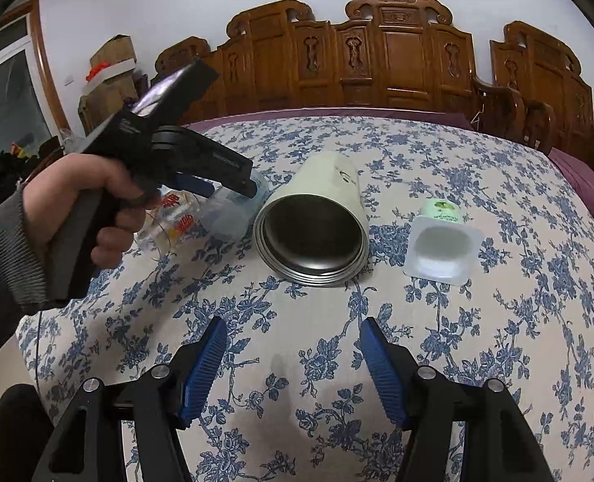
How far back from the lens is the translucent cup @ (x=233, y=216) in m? 0.27 m
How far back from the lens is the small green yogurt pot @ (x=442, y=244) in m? 0.19 m
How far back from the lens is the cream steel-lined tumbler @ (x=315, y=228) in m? 0.23 m
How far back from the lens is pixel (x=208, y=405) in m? 0.15 m
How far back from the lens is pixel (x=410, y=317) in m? 0.18 m
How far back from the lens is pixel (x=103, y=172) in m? 0.12 m
